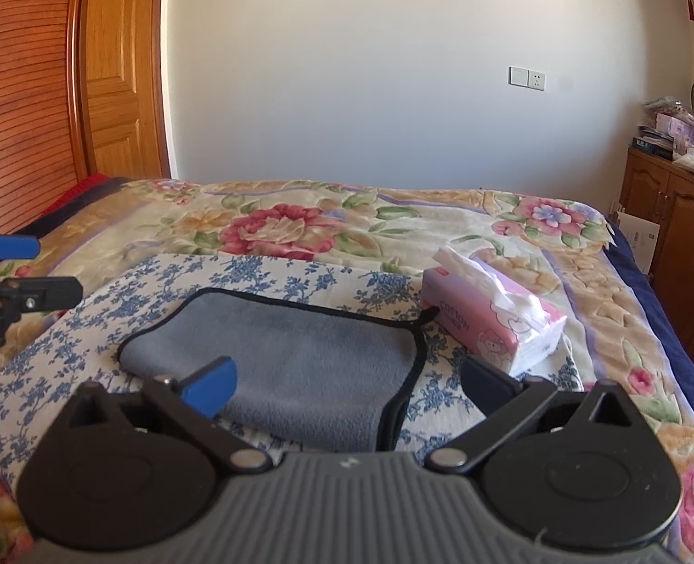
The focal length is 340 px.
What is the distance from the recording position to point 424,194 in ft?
2.705

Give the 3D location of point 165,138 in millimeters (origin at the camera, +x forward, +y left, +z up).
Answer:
(1703, 1096, 862)

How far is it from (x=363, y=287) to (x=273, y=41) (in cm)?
154.6

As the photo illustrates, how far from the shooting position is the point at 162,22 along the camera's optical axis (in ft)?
4.362

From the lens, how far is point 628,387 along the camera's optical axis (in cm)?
29.7

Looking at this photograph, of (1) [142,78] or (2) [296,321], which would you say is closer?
(2) [296,321]

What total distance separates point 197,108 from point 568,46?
1.967m

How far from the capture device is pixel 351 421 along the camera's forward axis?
0.773 ft

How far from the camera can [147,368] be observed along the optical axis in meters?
0.290

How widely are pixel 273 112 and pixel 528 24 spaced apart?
133.3 centimetres

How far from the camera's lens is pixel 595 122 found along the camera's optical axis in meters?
1.151

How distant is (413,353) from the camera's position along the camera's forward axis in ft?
1.089

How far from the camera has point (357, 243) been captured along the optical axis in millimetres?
647

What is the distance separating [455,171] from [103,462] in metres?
1.647

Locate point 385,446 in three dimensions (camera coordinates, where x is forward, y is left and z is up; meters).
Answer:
(0.222, -0.027, -0.117)

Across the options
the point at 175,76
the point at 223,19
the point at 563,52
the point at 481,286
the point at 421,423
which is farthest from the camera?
the point at 175,76

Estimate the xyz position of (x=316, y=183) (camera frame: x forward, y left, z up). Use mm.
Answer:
(899, 83, 268)

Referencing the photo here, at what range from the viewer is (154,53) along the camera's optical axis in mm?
1389

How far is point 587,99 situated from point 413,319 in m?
1.538

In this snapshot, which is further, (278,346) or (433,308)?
(433,308)

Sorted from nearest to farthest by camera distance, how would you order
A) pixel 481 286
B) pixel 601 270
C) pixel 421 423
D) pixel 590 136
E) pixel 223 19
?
pixel 421 423 → pixel 481 286 → pixel 601 270 → pixel 590 136 → pixel 223 19

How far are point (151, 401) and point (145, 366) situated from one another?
0.889ft

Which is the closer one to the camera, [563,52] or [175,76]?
[563,52]
